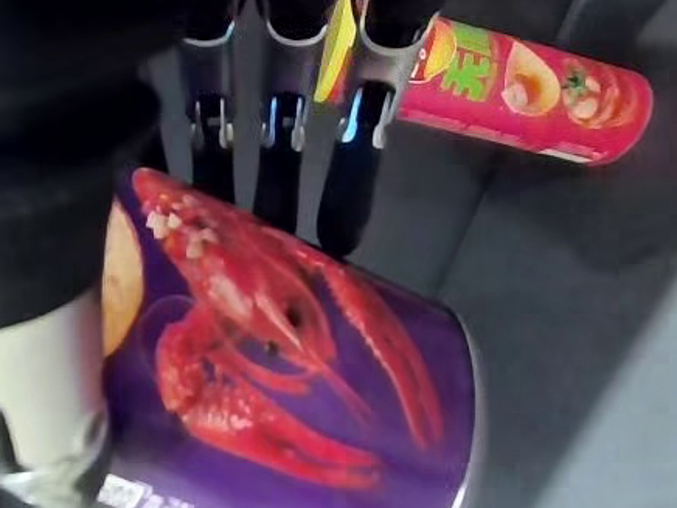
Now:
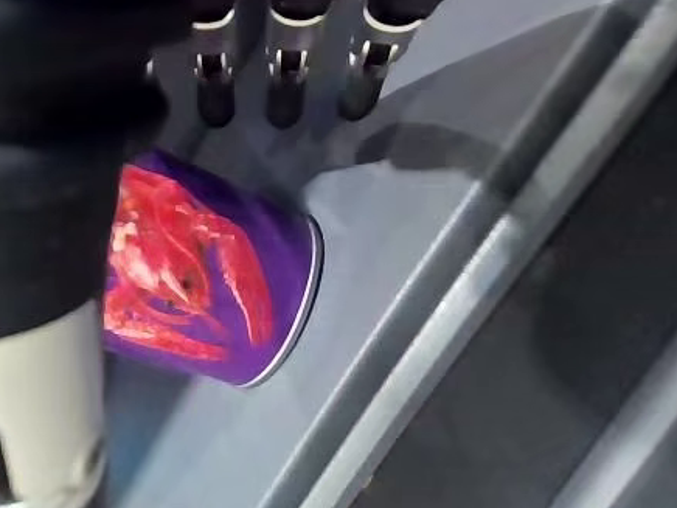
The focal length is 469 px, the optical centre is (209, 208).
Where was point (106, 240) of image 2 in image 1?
on the gripper
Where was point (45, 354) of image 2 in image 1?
on the gripper
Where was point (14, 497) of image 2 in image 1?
on the gripper
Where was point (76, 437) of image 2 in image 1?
on the gripper
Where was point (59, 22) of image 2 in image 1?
on the gripper
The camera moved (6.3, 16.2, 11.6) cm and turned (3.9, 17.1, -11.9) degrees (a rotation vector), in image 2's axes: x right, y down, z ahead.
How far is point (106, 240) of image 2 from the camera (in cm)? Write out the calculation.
Match in image 1: it moves with the camera, so can't triangulate
Depth ≈ 6.7 cm
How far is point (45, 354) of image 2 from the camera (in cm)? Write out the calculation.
Match in image 1: it moves with the camera, so can't triangulate
Depth ≈ 6.8 cm
